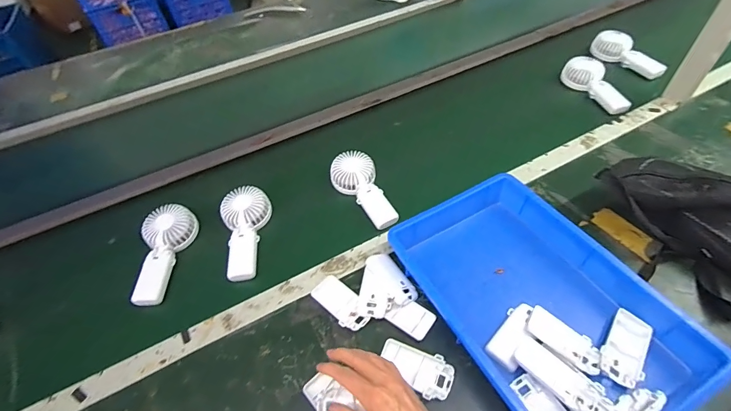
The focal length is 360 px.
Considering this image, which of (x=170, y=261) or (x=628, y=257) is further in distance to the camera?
(x=170, y=261)

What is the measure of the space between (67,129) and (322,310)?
0.94m

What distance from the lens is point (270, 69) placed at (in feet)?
4.04

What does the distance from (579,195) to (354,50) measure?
969 millimetres

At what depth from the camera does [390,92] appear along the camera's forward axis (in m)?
0.92

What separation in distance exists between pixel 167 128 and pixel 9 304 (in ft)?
2.02

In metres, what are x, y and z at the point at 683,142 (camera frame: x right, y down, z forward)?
(0.647, -0.128, 0.725)

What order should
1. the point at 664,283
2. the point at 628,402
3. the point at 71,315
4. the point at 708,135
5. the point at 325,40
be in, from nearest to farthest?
the point at 628,402, the point at 664,283, the point at 71,315, the point at 708,135, the point at 325,40

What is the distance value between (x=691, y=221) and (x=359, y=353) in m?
0.54

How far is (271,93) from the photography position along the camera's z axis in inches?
49.34

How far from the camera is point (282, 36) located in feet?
4.33

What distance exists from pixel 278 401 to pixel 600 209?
60.7 centimetres

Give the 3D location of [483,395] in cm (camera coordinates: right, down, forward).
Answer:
(14.8, 24.0, 44.8)

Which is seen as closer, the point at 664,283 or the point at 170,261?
the point at 664,283

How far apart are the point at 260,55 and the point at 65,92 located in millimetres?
668

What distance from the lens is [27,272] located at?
69.0 centimetres

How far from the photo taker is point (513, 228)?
1.948ft

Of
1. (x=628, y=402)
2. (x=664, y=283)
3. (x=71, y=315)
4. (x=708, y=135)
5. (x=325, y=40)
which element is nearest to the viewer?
(x=628, y=402)

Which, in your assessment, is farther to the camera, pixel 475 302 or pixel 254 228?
pixel 254 228

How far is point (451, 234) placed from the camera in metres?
0.59

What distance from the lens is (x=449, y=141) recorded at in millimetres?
773

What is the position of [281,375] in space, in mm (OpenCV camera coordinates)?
(-116, 234, 490)

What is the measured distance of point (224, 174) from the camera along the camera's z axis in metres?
0.79
